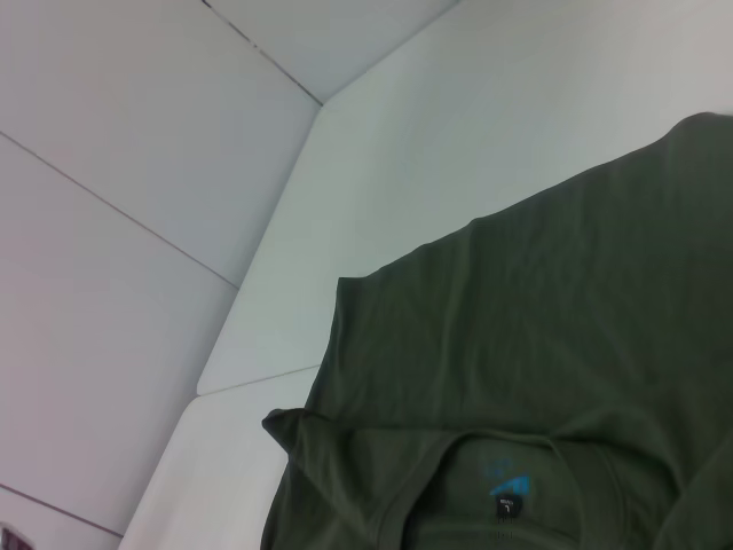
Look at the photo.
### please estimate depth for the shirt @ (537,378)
479 millimeters

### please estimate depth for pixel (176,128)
1074 millimeters

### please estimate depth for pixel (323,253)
888 millimeters

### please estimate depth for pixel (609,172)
541 millimeters

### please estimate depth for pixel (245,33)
1161 millimeters

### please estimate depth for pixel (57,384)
897 millimeters

